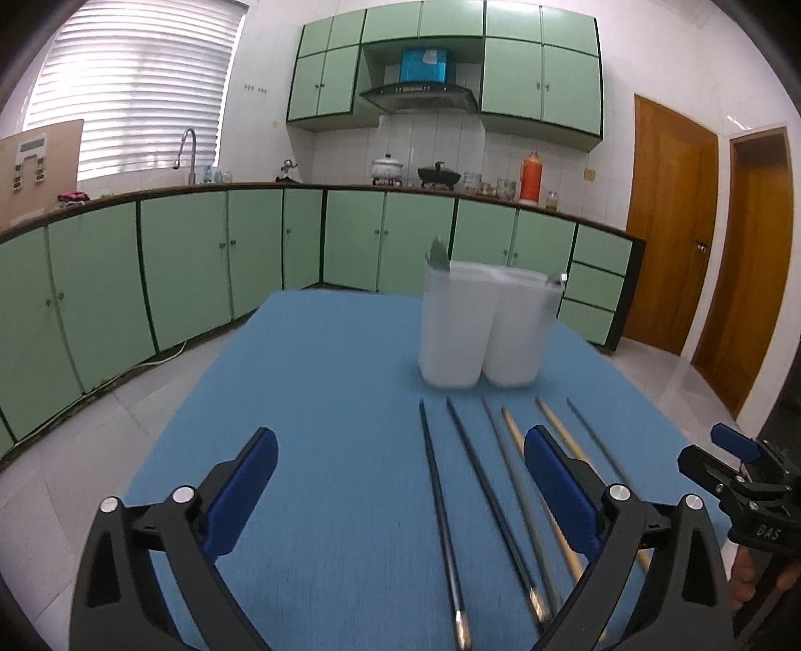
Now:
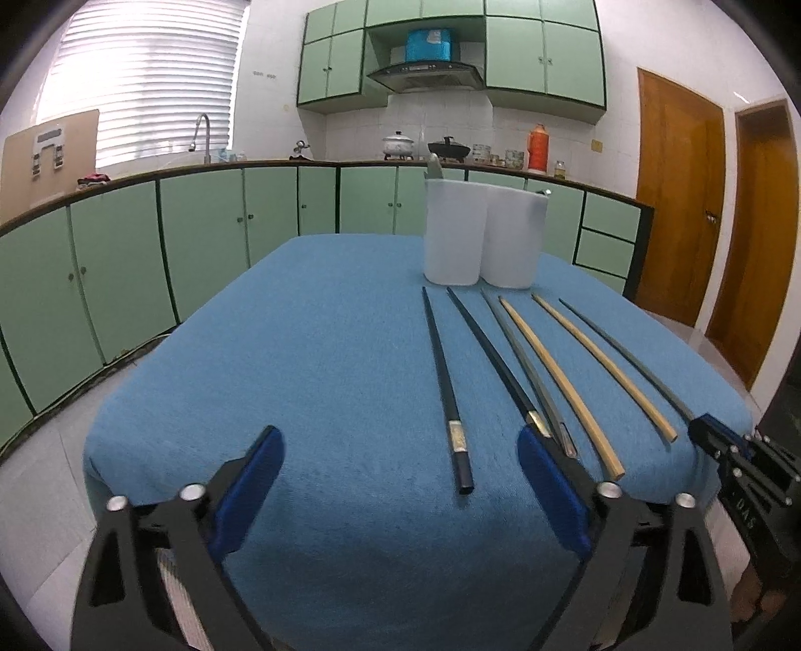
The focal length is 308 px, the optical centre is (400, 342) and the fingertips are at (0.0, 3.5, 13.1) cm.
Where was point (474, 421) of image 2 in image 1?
[476, 603]
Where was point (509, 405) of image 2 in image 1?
[511, 577]
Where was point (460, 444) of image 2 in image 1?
[466, 642]
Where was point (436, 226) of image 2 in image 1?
[438, 322]
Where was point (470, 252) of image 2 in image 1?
[472, 353]
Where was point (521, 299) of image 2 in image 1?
[526, 408]
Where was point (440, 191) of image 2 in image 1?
[444, 286]
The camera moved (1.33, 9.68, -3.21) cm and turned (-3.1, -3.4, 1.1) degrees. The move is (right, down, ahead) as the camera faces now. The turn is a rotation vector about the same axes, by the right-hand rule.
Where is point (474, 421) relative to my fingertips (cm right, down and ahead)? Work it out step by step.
In image 1: (476, 603)
Lens distortion: too large to triangulate
Estimated depth ≈ 15.9 cm
Right of the camera ≈ 4.0 cm
Down from the camera ≈ 4.3 cm
From the fingertips = (right, down, depth) - fingertips = (4.0, 4.3, 15.9) - (0.0, 3.5, 13.1) = (4.0, 0.8, 2.8) cm
Would closing now pinch that exact spot? no
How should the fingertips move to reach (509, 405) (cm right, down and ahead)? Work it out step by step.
In image 1: (511, 577)
Lens distortion: too large to triangulate
Estimated depth ≈ 17.1 cm
Right of the camera ≈ 6.4 cm
Down from the camera ≈ 3.8 cm
From the fingertips = (right, down, depth) - fingertips = (6.4, 3.8, 17.1) - (0.0, 3.5, 13.1) = (6.4, 0.3, 4.0) cm
Would closing now pinch that exact spot? no
